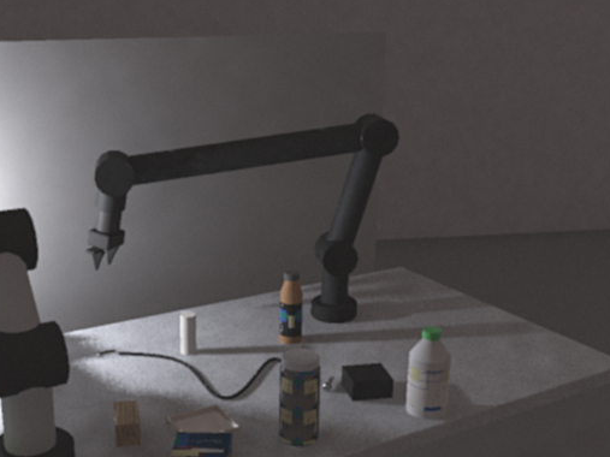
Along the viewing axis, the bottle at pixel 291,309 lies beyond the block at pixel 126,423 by 0.39 m.
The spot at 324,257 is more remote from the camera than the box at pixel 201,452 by 0.53 m.
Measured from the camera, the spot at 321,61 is 2.09 m away.
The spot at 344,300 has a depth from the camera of 1.85 m.
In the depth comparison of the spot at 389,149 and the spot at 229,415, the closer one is the spot at 229,415.
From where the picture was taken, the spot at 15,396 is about 1.21 m away.
